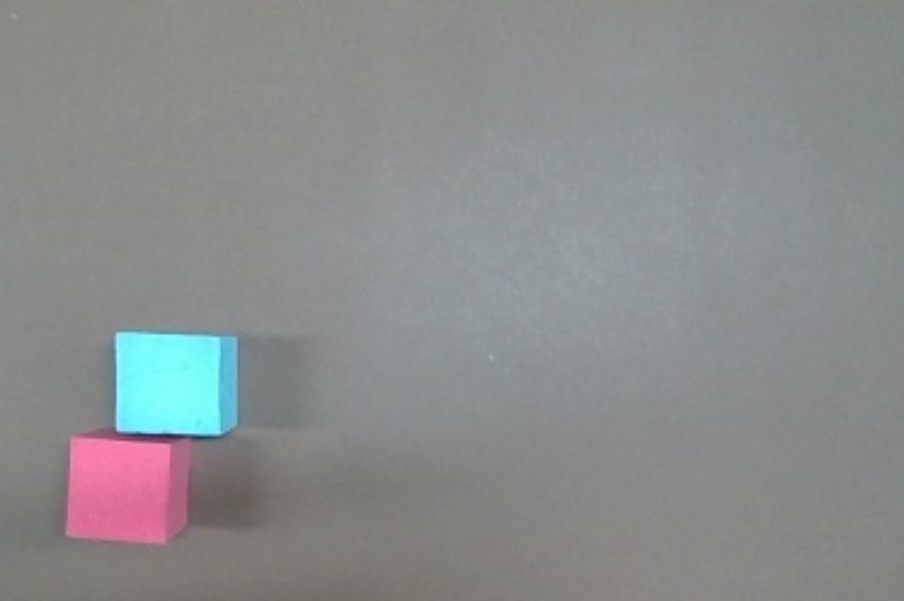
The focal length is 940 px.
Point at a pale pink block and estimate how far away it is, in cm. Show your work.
Position in the image: (129, 481)
Edges: (68, 482), (186, 489)
Span in pixels = √((186 - 68)² + (489 - 482)²) = 118 px
Physical span ≈ 6.8 cm
Depth = focal length × physical span / span in pixels = 940 × 6.8 / 118 = 54.2 cm
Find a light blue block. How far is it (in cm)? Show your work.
Position in the image: (178, 379)
Edges: (175, 335), (175, 432)
Span in pixels = 432 - 335 = 97 px
Physical span ≈ 5.6 cm
Depth = focal length × physical span / span in pixels = 940 × 5.6 / 97 = 54.3 cm
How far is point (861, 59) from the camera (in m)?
0.589
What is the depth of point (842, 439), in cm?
61.3
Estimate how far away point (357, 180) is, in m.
0.592
